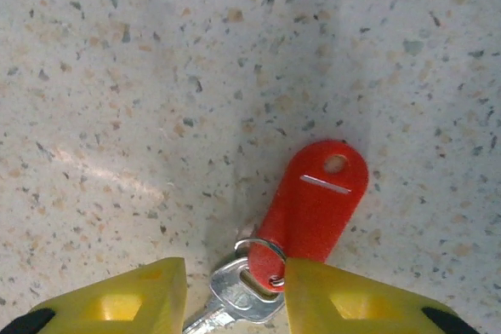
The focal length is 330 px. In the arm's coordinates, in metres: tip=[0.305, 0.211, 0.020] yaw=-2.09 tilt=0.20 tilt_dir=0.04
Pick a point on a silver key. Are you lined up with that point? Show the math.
Silver key: pixel (233, 294)
Going straight down, the gripper lands at: (237, 256)
Offset right in the picture ~ -0.002 m
Offset up in the picture ~ -0.015 m
Picture right, in the arm's axes = (cos(yaw), sin(yaw)) = (cos(-2.09), sin(-2.09)) = (-0.496, -0.868)
Picture up, in the arm's axes = (-sin(yaw), cos(yaw)) = (0.868, -0.496)
Move = offset right * picture right + offset up * picture up = -0.002 * (-0.496, -0.868) + (-0.015) * (0.868, -0.496) = (-0.012, 0.009) m
Goal = tip + move = (0.305, 0.211) + (-0.012, 0.009) = (0.293, 0.220) m
Distance to move = sqrt((-0.012)**2 + 0.009**2) = 0.015 m
Lined up (within 0.02 m)? 0.015 < 0.02, so yes
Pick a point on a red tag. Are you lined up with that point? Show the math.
Red tag: pixel (317, 197)
Going straight down, the gripper lands at: (237, 256)
Offset right in the picture ~ 0.022 m
Offset up in the picture ~ 0.023 m
Picture right, in the arm's axes = (cos(yaw), sin(yaw)) = (cos(-2.09), sin(-2.09)) = (-0.496, -0.868)
Picture up, in the arm's axes = (-sin(yaw), cos(yaw)) = (0.868, -0.496)
Move = offset right * picture right + offset up * picture up = 0.022 * (-0.496, -0.868) + 0.023 * (0.868, -0.496) = (0.009, -0.031) m
Goal = tip + move = (0.305, 0.211) + (0.009, -0.031) = (0.314, 0.180) m
Distance to move = sqrt(0.009**2 + (-0.031)**2) = 0.032 m
Lined up (within 0.02 m)? 0.032 >= 0.02, so no
